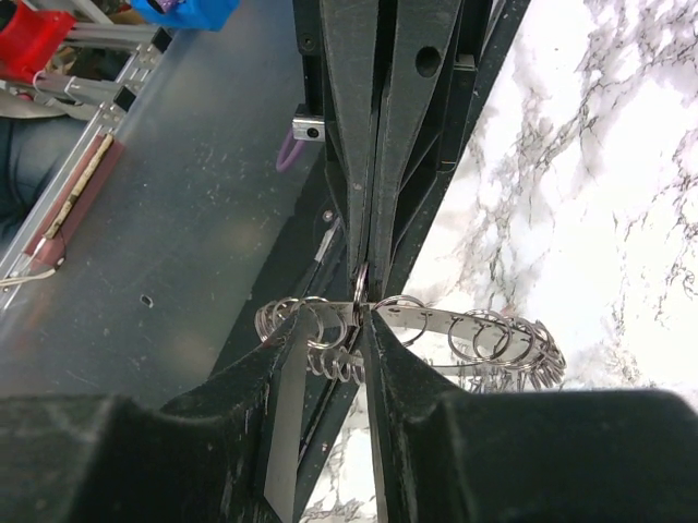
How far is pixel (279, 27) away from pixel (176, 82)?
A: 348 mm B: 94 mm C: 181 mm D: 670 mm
C
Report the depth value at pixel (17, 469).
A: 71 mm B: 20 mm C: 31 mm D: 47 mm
C
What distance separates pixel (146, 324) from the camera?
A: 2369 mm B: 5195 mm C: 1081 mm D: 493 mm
D
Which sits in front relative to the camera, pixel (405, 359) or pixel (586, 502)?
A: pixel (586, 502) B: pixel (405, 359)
A
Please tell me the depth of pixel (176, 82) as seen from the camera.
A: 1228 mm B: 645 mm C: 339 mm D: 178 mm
B
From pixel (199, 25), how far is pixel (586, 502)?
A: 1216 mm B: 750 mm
B
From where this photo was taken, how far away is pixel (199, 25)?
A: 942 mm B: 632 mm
B
